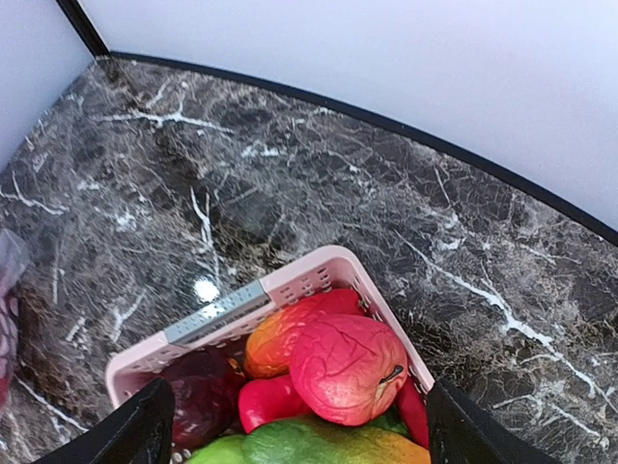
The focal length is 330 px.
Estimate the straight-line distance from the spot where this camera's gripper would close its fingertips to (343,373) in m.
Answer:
0.067

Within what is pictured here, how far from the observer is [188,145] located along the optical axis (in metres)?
0.390

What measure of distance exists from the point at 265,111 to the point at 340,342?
0.318 m

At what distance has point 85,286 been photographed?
1.086 feet

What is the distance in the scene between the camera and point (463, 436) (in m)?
0.067

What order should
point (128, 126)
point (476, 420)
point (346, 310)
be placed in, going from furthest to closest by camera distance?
point (128, 126) > point (346, 310) > point (476, 420)

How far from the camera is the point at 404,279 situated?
0.293 metres

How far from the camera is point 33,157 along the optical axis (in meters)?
0.448

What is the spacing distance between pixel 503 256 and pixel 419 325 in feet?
0.371

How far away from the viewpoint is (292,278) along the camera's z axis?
0.723 ft

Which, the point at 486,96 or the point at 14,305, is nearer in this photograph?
the point at 486,96

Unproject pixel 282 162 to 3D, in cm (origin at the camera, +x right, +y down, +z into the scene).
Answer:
(-1.9, -7.7, 36.0)

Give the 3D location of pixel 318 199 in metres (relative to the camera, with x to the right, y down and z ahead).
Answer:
(0.018, -0.034, 0.336)

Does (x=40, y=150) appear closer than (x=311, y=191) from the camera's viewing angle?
No

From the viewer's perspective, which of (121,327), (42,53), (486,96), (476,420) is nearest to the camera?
(476,420)

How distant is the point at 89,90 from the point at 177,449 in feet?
1.961

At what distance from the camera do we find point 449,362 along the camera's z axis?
0.257 metres

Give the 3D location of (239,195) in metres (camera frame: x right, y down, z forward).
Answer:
(-0.064, -0.040, 0.350)

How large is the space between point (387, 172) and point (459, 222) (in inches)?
3.61

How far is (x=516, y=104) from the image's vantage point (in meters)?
0.265

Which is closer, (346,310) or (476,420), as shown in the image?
(476,420)

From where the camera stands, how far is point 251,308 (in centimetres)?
23.2

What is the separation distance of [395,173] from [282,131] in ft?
0.459

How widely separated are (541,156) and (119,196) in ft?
1.653

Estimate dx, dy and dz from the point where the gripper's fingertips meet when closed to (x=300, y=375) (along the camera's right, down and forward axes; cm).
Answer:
(0.0, 2.6, 7.6)

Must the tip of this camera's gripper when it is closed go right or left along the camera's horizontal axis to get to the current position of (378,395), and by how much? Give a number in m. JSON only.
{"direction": "right", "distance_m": 0.041}

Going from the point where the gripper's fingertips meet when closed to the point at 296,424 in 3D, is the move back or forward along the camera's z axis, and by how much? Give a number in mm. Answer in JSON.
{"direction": "forward", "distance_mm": 70}
